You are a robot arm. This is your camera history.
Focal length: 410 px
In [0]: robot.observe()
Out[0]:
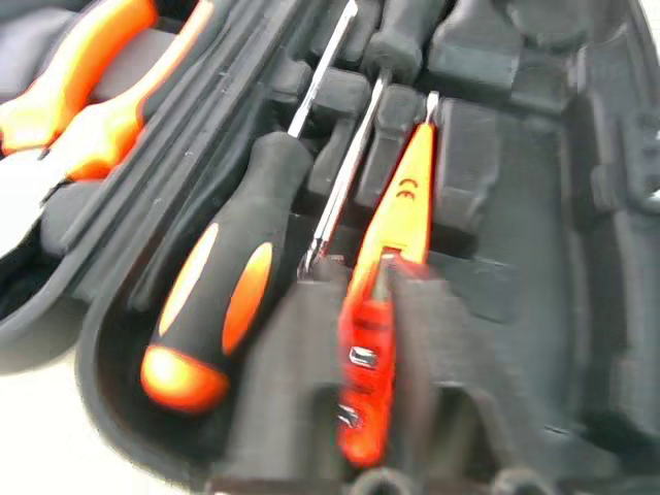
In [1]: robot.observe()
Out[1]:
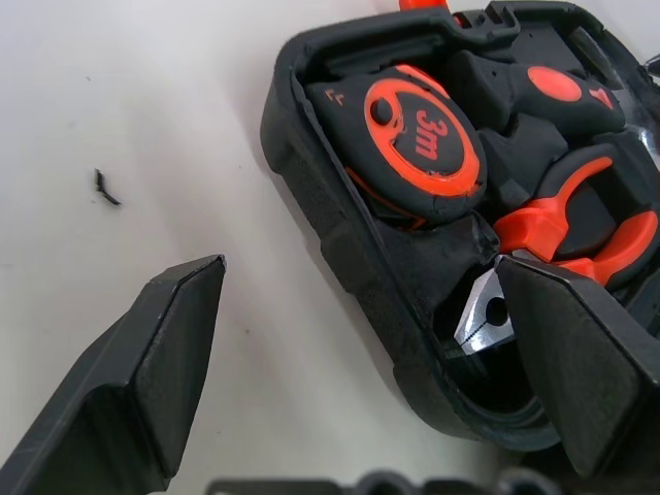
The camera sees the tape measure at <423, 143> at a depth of 5.1 in.
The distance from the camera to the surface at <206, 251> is 4.6 in.
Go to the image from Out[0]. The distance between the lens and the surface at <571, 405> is 4.2 in.
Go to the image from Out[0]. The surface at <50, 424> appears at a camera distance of 4.0 in.
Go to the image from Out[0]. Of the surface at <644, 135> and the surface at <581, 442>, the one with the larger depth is the surface at <644, 135>.
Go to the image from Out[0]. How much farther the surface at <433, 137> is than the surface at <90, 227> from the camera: 1.2 in.
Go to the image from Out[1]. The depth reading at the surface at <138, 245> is 4.3 in.
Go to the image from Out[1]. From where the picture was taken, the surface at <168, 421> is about 2.7 in away.
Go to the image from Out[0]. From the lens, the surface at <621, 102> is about 5.7 in away.
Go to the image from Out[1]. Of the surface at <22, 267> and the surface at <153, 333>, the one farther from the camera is the surface at <22, 267>.
